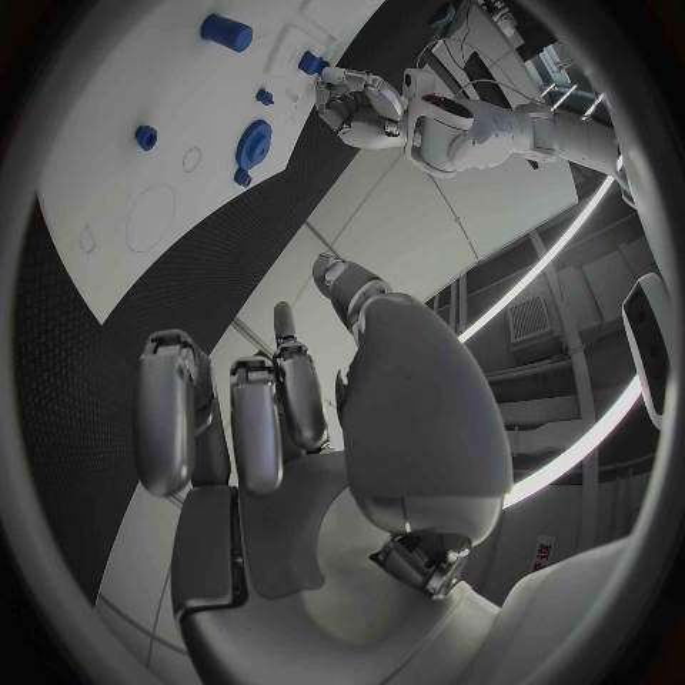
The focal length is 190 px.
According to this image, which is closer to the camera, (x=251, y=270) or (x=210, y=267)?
(x=210, y=267)

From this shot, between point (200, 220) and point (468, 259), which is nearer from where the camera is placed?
point (200, 220)

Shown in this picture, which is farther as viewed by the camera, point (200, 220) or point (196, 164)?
point (200, 220)

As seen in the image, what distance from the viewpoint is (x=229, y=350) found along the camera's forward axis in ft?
4.046

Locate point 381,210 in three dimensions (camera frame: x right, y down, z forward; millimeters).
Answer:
(352, -820, 1352)

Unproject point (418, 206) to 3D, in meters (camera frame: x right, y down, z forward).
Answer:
(0.628, -0.830, 1.261)

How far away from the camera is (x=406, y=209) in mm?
1297

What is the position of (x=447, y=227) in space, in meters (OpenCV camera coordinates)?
(0.862, -0.713, 1.260)

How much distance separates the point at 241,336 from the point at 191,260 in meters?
1.129

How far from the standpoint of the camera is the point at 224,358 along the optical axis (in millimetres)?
1171

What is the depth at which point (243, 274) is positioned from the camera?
0.577m

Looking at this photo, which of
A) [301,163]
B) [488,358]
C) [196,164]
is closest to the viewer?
[196,164]

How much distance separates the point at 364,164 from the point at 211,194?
4.738 feet

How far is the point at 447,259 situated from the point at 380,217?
60.2 cm

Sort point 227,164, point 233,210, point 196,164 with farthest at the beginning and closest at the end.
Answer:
point 233,210 > point 227,164 > point 196,164

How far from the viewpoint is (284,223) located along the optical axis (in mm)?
656

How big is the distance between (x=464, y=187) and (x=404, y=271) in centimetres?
74.5

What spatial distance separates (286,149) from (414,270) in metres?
1.392

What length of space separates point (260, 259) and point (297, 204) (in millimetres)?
216

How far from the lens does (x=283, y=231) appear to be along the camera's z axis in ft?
2.389

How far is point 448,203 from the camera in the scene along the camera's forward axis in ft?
3.908

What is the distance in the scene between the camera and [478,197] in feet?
3.569

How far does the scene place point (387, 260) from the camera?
1485mm
